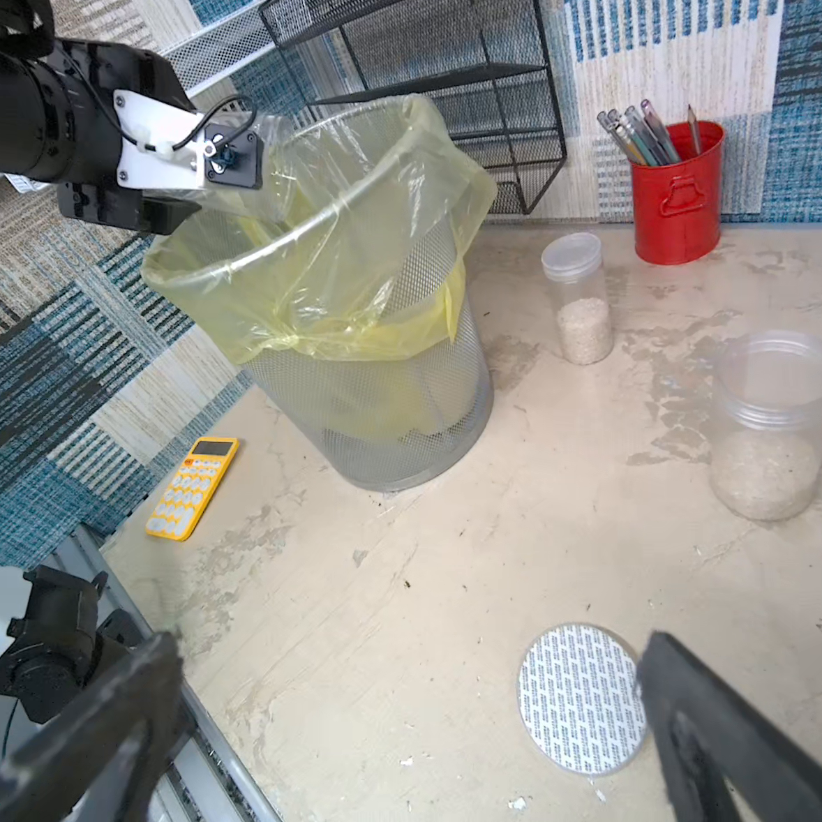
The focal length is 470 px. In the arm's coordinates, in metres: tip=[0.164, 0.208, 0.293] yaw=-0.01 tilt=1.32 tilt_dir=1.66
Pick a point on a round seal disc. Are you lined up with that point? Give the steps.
Round seal disc: at (580, 698)
Spot straight below the gripper: below the picture
Error right in the picture ≈ 0.009 m
Error up in the picture ≈ 0.075 m
Picture right, in the arm's axes = (cos(yaw), sin(yaw)) = (cos(-0.01), sin(-0.01)) = (1.000, -0.010)
Picture up, in the arm's axes = (-sin(yaw), cos(yaw)) = (0.010, 1.000)
Move = error right × picture right + error up × picture up = 0.009 × (1.000, -0.010) + 0.075 × (0.010, 1.000) = (0.010, 0.075) m
New position = tip + move = (0.164, 0.208) + (0.010, 0.075) = (0.174, 0.283) m
Distance to move = √(0.010² + 0.075²) = 0.076 m
Lined up (within 0.02 m)? 0.076 ≥ 0.02, so no
